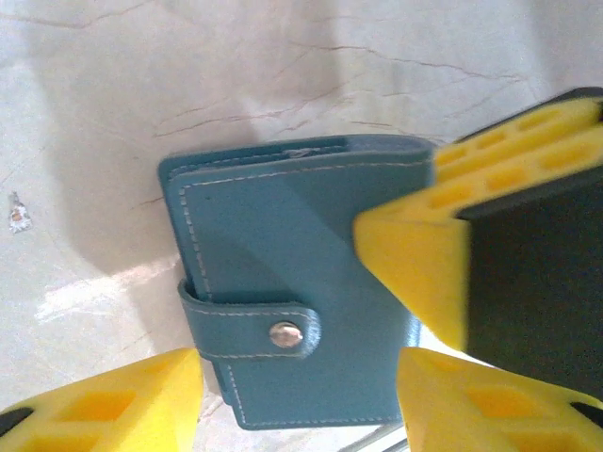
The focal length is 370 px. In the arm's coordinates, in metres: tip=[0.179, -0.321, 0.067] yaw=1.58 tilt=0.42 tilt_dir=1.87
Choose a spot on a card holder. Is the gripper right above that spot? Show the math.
Card holder: at (284, 236)
Where the gripper would land: (268, 319)
Gap right in the picture: about 0.005 m
Gap up in the picture: about 0.026 m
Picture right, in the arm's axes = (cos(yaw), sin(yaw)) = (cos(1.58), sin(1.58)) = (-0.009, 1.000)
Picture up, in the arm's axes = (-sin(yaw), cos(yaw)) = (-1.000, -0.009)
Move = gap right * picture right + gap up * picture up = 0.005 * (-0.009, 1.000) + 0.026 * (-1.000, -0.009) = (-0.026, 0.005) m
New position = tip + move = (0.179, -0.321) + (-0.026, 0.005) = (0.153, -0.316) m
Length of the move = sqrt((-0.026)^2 + 0.005^2) = 0.026 m
Lined up (within 0.02 m)? 0.026 >= 0.02, so no
